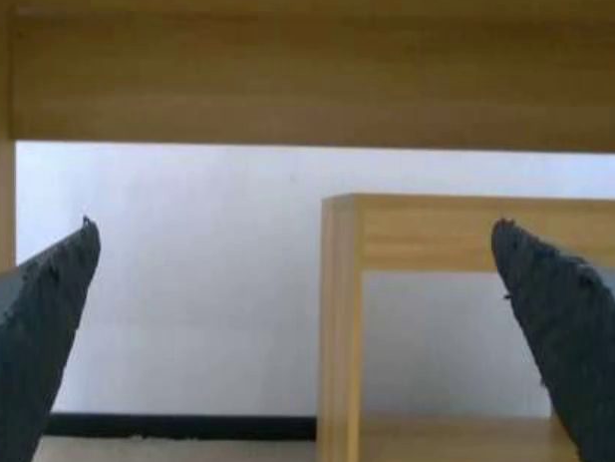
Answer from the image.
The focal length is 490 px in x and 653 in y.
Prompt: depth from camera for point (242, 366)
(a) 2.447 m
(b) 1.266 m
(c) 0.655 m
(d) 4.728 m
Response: b

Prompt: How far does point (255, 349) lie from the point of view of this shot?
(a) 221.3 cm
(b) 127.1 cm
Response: b

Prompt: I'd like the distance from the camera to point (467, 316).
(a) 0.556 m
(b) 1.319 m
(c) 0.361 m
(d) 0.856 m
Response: b

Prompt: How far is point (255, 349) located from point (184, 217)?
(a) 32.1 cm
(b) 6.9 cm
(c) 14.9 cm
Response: a

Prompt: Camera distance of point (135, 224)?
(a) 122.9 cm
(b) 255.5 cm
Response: a

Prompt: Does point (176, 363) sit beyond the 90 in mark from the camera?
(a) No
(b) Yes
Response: a

